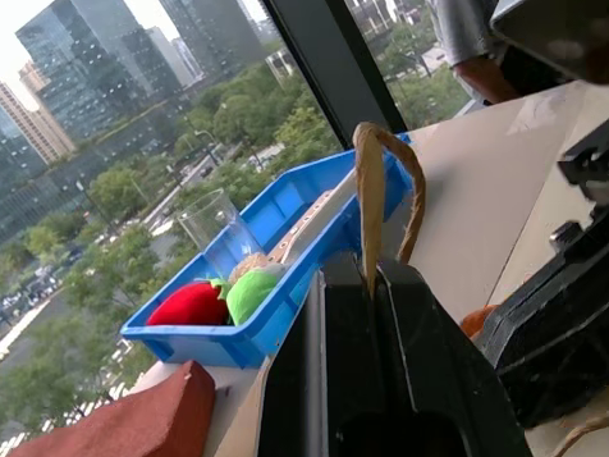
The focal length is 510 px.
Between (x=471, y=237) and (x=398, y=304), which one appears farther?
(x=471, y=237)

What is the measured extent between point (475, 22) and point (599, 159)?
42.66 inches

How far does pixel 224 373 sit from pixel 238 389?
3.9cm

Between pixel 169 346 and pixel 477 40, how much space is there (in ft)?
3.085

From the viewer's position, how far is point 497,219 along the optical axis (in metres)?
0.455

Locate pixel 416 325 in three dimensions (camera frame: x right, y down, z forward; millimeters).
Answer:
(15, 14, 70)

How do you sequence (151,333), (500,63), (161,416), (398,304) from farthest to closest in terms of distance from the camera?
(500,63) → (151,333) → (161,416) → (398,304)

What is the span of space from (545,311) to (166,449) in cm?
33.2

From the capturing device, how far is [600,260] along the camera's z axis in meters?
0.125

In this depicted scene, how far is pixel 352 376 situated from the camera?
62mm

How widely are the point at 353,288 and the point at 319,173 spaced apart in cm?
64.0

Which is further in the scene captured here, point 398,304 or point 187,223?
point 187,223

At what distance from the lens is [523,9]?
121 millimetres

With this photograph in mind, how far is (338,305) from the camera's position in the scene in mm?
73

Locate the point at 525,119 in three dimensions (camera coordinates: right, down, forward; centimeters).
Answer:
(26.9, -13.3, 61.7)

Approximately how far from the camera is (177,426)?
392mm

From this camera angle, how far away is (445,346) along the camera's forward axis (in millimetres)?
67

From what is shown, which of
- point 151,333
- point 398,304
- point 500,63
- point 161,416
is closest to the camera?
point 398,304

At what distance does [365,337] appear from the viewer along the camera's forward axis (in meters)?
0.068

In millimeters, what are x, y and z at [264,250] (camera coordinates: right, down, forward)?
(-53, 30, 666)

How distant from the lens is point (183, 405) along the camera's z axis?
1.360ft

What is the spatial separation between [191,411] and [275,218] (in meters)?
0.349
